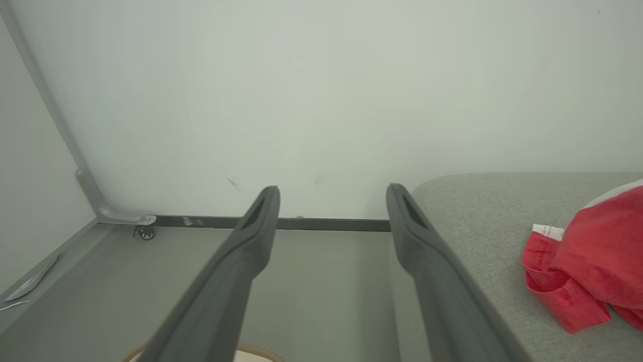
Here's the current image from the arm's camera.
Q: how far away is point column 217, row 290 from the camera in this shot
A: 66 millimetres
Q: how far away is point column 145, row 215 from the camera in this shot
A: 865 millimetres
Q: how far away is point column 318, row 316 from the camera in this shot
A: 623 millimetres
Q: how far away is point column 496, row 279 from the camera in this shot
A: 283 millimetres
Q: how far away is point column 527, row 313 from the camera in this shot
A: 244 millimetres
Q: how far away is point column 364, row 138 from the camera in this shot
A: 696 millimetres
